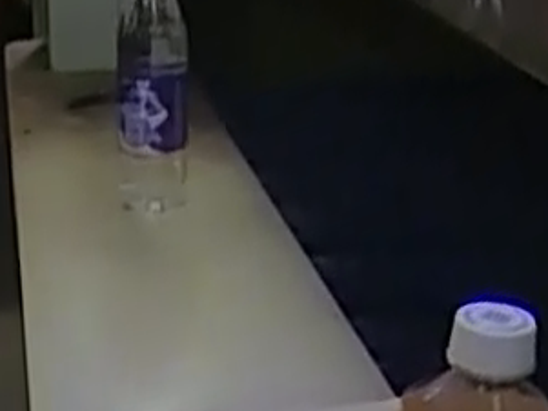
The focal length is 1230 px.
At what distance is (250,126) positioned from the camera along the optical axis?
1344mm

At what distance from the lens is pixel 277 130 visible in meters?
1.354

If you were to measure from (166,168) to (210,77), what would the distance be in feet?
0.847

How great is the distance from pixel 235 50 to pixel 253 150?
4.50 inches

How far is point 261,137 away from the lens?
1353 millimetres

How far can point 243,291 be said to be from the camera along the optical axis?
3.609ft

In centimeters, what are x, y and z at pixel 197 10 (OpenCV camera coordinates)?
(-8.0, -20.3, 128.8)

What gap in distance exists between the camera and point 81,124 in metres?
1.339

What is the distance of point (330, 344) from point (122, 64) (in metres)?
0.306

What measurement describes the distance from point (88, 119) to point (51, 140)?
0.056 m

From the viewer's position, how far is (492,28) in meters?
1.118

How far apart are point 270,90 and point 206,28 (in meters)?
0.102

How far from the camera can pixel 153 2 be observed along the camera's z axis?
105.1cm

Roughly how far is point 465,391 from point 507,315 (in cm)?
3.5

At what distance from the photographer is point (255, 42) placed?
4.325 ft

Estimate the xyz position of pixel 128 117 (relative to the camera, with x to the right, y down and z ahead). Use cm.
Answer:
(-12.3, -7.5, 103.9)

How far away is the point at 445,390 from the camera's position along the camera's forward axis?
1.590 ft

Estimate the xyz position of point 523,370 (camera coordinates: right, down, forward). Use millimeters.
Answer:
(93, 62, 474)
